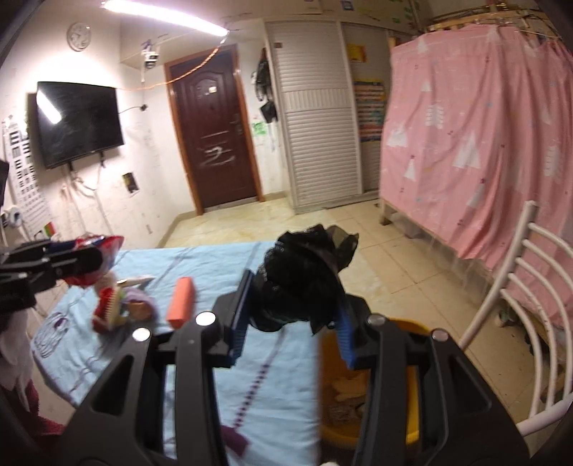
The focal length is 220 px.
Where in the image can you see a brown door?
[215,143]

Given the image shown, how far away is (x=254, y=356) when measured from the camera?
0.202 meters

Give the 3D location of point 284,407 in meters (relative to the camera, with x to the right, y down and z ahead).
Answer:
(-0.005, 0.161, 0.147)

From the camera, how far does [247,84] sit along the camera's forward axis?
2.108 meters

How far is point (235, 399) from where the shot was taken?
15.6 cm

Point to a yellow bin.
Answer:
(412, 394)

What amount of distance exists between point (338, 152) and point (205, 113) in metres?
1.605

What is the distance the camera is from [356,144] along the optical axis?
6.709ft

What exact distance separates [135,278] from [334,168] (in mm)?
2051

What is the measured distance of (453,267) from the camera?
995mm

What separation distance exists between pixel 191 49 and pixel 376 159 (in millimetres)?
2448

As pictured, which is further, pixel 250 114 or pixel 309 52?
pixel 250 114

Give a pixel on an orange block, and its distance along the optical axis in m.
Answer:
[181,301], 0.257 m

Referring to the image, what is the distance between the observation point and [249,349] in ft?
0.691

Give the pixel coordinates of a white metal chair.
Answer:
(516,301)

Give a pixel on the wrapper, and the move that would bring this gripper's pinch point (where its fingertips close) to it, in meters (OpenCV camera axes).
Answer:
(106, 246), offset (-0.146, -0.021, -0.002)

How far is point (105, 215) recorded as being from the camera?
1177 mm

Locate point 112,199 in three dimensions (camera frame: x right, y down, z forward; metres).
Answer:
(-1.380, -0.206, 1.296)

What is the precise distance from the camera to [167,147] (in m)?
2.245

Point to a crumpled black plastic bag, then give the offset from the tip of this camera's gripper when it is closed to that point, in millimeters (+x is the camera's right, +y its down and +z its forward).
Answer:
(304, 276), offset (5, -14, -34)

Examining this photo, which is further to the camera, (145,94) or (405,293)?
(145,94)

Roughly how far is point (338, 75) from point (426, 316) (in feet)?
6.793

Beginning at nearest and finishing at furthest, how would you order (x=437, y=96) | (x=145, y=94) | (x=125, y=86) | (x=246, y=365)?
1. (x=246, y=365)
2. (x=437, y=96)
3. (x=125, y=86)
4. (x=145, y=94)
